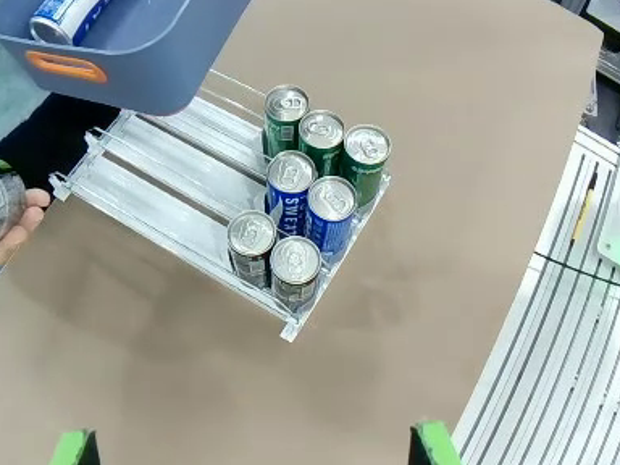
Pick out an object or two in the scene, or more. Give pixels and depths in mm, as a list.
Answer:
- bin (165, 47): 429 mm

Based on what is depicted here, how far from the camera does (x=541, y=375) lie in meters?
0.817

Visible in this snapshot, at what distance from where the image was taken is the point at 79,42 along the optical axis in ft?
1.716

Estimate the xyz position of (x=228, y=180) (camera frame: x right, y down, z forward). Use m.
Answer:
(-0.106, -0.069, 0.756)

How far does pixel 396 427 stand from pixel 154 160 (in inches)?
18.28

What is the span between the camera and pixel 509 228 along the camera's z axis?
29.84 inches

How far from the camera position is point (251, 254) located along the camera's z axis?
0.589m

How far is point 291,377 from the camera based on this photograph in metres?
0.664

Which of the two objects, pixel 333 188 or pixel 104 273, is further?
pixel 104 273

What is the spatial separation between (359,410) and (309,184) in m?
0.267

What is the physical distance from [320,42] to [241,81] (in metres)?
0.142

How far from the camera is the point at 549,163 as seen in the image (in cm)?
80.5

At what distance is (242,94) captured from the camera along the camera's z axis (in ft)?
2.686

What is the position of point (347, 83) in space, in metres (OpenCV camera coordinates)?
(0.058, -0.220, 0.837)

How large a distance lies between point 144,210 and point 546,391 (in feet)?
2.090

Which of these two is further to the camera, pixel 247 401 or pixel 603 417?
pixel 603 417

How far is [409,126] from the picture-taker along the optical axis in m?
0.812

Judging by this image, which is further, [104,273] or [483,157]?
[483,157]
